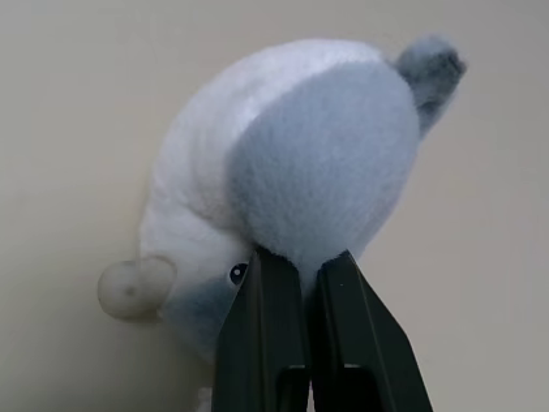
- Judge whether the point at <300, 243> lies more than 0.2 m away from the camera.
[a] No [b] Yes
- a
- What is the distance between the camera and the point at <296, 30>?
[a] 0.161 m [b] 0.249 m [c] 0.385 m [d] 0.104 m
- b
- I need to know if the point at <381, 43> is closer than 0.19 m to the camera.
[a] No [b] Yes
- a
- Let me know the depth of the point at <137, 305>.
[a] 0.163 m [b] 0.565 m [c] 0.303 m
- a
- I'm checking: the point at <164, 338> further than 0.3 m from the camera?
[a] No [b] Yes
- a
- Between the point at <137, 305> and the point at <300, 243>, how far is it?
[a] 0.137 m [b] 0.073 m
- b
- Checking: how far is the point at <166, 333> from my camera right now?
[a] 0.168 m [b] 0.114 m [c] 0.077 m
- a
